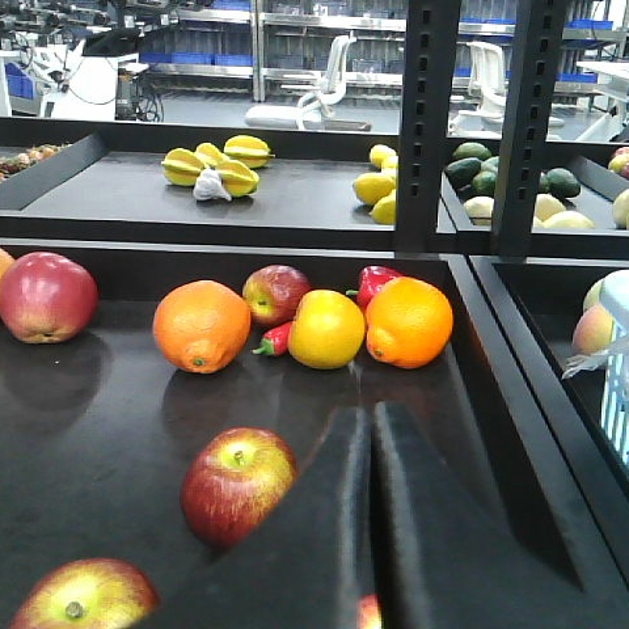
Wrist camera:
<question>A person stands opposite the camera, facing it. Is 'reach left from the red apple at column 98, row 592' the right advice for getting the yellow fruit at column 328, row 324?</question>
<answer>yes</answer>
<question>If the photo is flipped horizontally, on which side of the red apple at column 98, row 592 would the yellow fruit at column 328, row 324 appear: left or right?</question>
<answer>left</answer>
